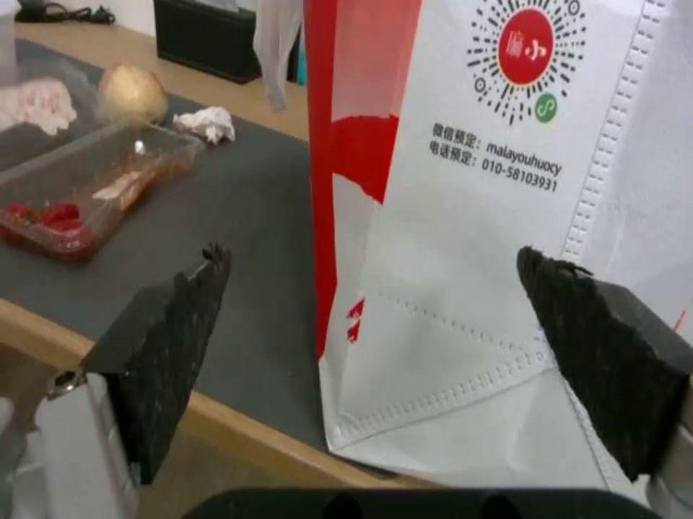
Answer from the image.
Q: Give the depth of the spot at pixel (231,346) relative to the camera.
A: 11.0in
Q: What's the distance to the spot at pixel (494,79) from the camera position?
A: 5.9in
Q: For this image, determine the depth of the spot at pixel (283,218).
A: 16.5in
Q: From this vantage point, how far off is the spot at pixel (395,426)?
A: 8.3in
